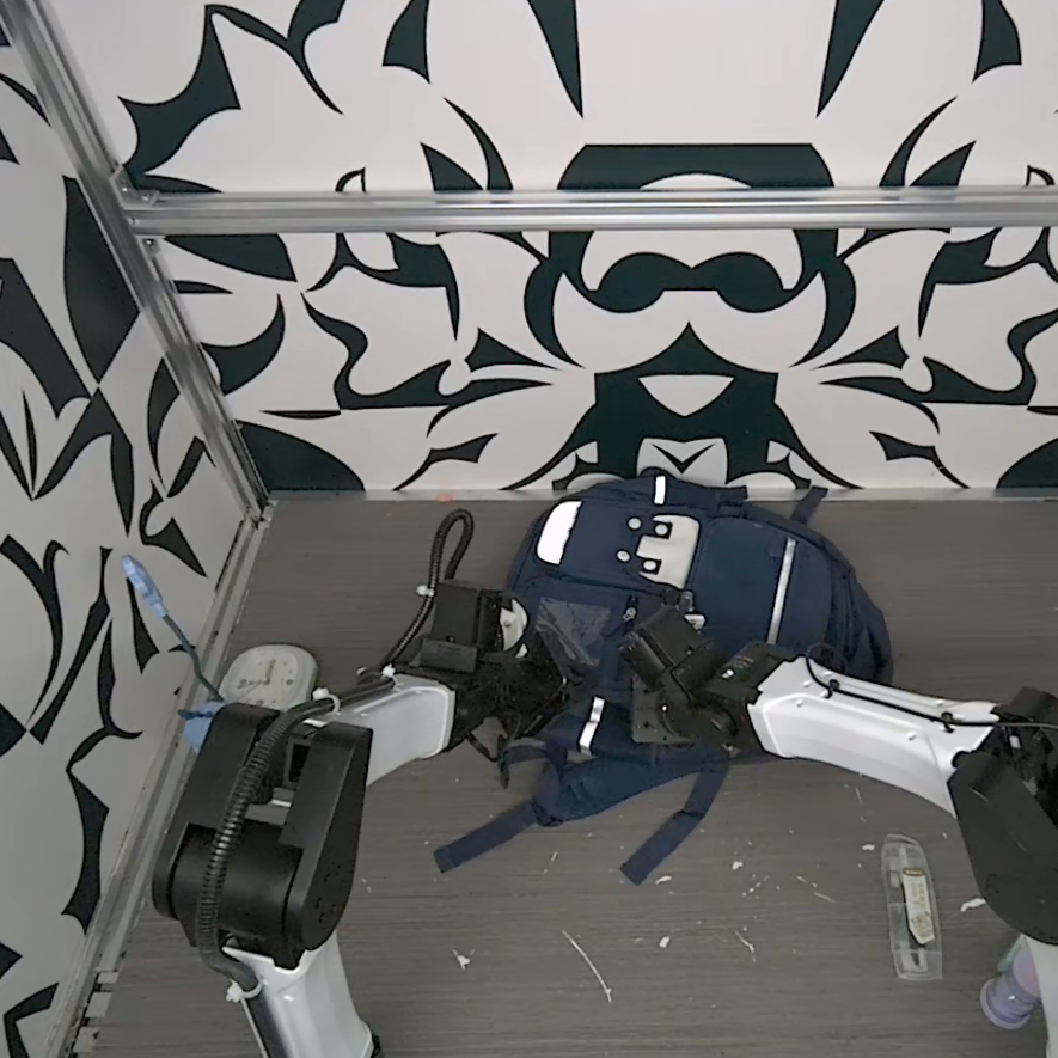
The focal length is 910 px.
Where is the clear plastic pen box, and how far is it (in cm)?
(915, 933), 85.4 cm
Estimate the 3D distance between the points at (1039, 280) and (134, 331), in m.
1.028
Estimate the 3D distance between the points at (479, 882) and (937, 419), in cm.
82.1
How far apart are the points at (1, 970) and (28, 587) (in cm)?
34.1
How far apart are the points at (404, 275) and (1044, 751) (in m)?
0.839
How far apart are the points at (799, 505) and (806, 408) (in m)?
0.134
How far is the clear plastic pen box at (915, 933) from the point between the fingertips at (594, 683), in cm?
39.9
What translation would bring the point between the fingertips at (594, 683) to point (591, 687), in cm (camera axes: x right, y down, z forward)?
-0.3, 0.3, -2.1
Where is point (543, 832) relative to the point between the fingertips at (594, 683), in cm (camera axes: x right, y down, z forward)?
-5.0, 14.9, -4.6
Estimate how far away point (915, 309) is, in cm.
108.0
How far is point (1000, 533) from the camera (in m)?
1.249
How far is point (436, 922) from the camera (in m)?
0.879
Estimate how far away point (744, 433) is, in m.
1.213
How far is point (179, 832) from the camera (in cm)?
50.7
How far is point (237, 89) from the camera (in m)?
0.872
